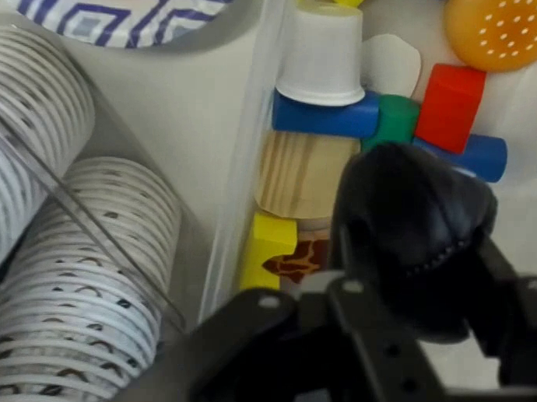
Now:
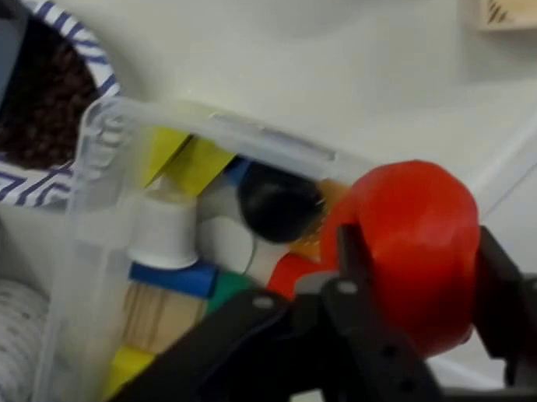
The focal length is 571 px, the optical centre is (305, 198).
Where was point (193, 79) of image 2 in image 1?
out of view
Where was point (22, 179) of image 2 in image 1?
[125, 11]
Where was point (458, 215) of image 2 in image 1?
moved
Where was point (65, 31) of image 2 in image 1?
out of view
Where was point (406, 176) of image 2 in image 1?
moved
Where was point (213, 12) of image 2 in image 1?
out of view
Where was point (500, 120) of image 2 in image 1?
out of view
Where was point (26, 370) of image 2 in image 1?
[166, 258]
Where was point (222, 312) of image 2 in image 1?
on the gripper
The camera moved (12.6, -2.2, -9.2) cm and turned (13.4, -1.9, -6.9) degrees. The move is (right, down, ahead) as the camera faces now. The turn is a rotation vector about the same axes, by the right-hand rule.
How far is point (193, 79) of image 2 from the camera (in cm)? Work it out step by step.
Same point in image 1: out of view, so can't triangulate
Depth by eye ≈ 39.8 cm
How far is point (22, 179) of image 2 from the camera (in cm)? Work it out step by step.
Same point in image 1: (125, 11)
Lens distortion: small
With the camera's turn undone = (125, 11) rotated by (-13.4, 1.9, 6.9) degrees = (169, 134)
Disparity in x = 169 − 22 = 147 px
Pixels from centre = 169 − 305 = -136 px
Depth = (focal length × move right − pixels from centre × move ahead) ÷ disparity = (571 × 12.6 − (-136) × (-9.2)) ÷ 147 = (7194.6 − 1251.2) ÷ 147 = 5943.4 ÷ 147 = 40.4 cm
